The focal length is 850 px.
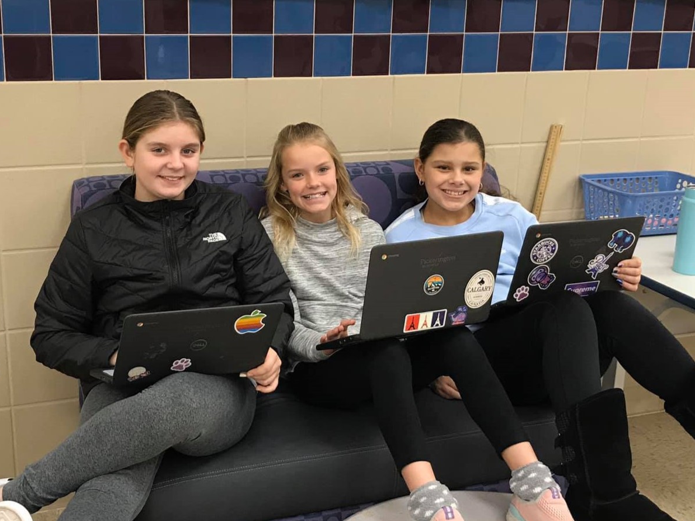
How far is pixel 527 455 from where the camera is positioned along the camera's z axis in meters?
1.72

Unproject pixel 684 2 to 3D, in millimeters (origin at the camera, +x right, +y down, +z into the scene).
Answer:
(1050, -806, 2655)

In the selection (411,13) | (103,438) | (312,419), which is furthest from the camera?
(411,13)

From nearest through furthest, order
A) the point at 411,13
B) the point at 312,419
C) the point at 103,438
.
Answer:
the point at 103,438 < the point at 312,419 < the point at 411,13

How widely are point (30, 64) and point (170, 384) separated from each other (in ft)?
3.00

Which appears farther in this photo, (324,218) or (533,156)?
(533,156)

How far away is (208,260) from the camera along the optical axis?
1868 millimetres

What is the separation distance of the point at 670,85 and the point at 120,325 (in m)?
1.89

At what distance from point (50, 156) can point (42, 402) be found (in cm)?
67

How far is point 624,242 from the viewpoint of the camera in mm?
1905

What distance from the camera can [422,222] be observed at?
2158 mm

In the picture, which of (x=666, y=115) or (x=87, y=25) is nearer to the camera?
(x=87, y=25)

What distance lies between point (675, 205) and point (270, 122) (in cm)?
123

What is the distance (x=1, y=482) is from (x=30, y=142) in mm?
863

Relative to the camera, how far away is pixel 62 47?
2.05 metres

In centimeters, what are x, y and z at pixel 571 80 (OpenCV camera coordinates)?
(68, -55, 259)

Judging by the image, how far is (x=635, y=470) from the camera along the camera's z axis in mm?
2545

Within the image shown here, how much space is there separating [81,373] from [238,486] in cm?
40

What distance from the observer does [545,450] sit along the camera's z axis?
1.97m

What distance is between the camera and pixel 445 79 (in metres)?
2.44

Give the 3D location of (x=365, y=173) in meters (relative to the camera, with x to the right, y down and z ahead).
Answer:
(0.05, -0.23, 2.24)

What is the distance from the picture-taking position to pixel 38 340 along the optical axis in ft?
5.86
